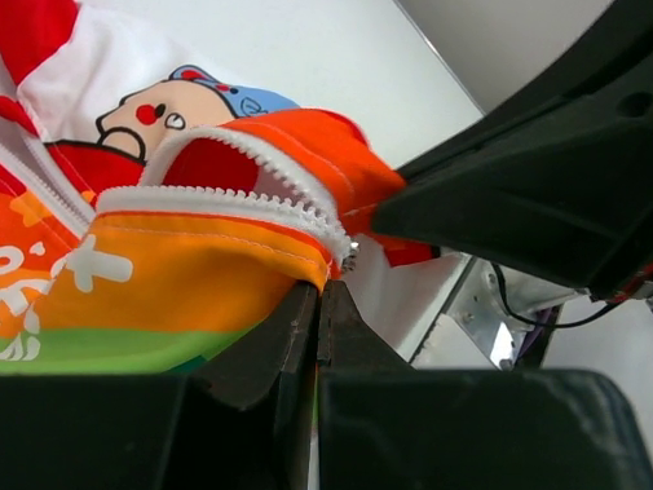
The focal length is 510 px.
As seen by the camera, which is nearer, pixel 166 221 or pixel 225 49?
pixel 166 221

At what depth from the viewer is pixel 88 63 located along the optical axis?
0.31m

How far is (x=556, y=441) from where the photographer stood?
3.1 cm

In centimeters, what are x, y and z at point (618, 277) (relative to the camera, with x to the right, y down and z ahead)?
(9.8, 1.1, 16.6)

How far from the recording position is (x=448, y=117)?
614mm

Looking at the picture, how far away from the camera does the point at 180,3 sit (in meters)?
0.42

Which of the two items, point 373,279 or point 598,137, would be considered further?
point 373,279

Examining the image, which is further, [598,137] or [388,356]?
[598,137]

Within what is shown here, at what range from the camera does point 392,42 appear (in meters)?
0.61

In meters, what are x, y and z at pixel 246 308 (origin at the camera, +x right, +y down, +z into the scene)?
(-0.021, 0.017, 0.137)

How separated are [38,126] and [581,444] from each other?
0.33 metres

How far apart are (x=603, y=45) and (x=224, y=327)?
14.3 cm

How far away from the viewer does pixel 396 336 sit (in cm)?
18.8

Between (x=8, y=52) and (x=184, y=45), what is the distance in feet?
0.35

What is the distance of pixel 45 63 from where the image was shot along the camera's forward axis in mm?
304

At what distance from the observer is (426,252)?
17.3 cm

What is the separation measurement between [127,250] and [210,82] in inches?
8.02

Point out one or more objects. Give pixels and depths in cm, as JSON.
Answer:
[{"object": "white zipper teeth", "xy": [233, 204], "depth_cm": 13.5}]
